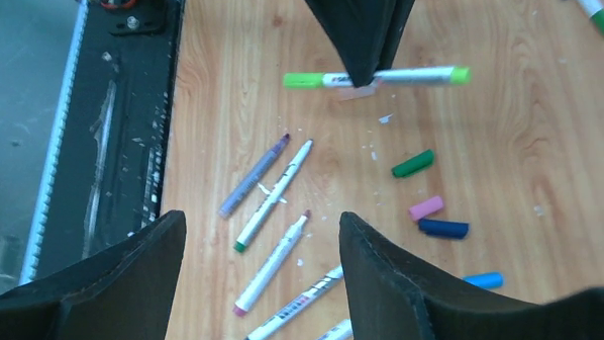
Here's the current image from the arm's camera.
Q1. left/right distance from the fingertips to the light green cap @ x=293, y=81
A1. 1.8 centimetres to the right

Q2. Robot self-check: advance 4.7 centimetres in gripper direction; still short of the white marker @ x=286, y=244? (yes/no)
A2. yes

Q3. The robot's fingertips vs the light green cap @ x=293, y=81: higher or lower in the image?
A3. lower

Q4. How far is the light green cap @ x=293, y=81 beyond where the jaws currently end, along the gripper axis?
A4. ~16.0 centimetres

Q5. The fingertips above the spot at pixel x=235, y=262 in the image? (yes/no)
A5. yes

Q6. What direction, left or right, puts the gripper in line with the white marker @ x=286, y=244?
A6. right

